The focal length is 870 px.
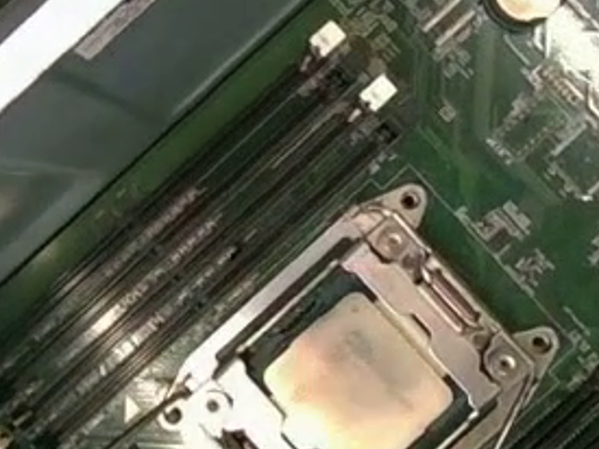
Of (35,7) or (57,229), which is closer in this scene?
(35,7)

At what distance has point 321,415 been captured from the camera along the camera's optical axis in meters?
0.249

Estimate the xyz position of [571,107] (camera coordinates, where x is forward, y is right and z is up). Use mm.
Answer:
(254, 79, 34)

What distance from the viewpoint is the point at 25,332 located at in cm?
25.5

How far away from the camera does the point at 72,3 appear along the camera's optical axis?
0.346 feet

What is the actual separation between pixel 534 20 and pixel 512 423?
11.6 centimetres

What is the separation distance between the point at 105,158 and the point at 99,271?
0.044 m

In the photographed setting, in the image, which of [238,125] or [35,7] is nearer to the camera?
[35,7]

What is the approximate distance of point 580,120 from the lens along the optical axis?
0.833ft

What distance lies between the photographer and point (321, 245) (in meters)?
0.254

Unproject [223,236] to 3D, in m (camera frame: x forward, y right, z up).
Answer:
(0.253, -0.022, -0.003)

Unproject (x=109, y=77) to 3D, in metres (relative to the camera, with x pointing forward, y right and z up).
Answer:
(0.171, -0.038, 0.030)

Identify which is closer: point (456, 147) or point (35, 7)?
point (35, 7)

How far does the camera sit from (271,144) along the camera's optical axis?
0.251 meters

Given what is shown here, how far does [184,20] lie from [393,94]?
7.9cm

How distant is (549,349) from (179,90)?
12.9 centimetres

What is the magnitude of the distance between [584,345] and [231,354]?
0.102 metres

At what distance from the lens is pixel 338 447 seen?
25.0 cm

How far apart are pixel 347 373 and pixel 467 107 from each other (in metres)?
0.084

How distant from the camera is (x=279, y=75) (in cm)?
25.0

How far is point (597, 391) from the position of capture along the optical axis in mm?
251
